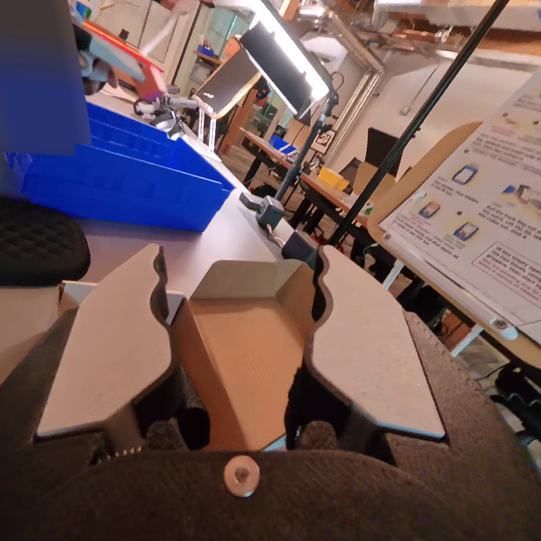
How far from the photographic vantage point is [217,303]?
0.300 m

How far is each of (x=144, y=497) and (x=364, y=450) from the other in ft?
0.148

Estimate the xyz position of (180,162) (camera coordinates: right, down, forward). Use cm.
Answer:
(-18.6, -22.1, 59.8)

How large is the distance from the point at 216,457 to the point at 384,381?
0.041 metres

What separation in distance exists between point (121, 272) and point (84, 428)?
0.183ft

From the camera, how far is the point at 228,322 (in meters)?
0.284

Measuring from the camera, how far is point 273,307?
0.336 metres

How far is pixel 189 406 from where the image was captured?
223 millimetres

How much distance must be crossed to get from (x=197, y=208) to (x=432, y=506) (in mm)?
481

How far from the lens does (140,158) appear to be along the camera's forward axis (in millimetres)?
569

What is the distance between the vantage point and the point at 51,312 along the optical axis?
0.250m

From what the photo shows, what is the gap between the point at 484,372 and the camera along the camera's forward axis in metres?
3.165

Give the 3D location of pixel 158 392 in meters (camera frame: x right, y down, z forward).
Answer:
(-0.026, 0.027, 0.067)

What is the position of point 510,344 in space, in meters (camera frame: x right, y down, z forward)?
(0.280, 0.086, 0.393)

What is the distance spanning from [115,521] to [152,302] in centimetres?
5.5

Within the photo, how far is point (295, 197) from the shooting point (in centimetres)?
503.6

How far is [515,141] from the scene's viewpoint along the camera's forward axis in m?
0.464
